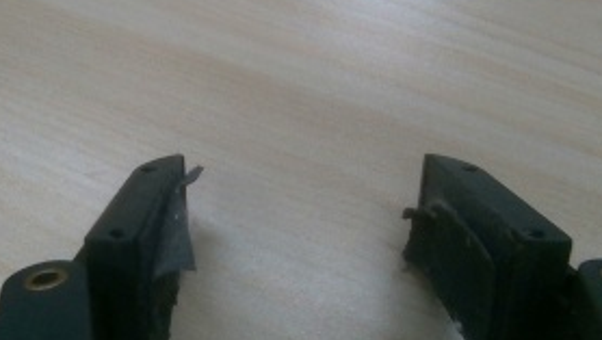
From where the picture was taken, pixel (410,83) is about 14.7 centimeters away.
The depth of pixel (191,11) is 15.4 centimeters.
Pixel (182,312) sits 11.2 centimeters from the camera.
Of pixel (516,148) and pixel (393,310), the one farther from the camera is pixel (516,148).
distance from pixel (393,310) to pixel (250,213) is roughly 4.3 centimeters
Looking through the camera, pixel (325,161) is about 13.3 centimeters away.
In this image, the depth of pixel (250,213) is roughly 12.4 centimeters.
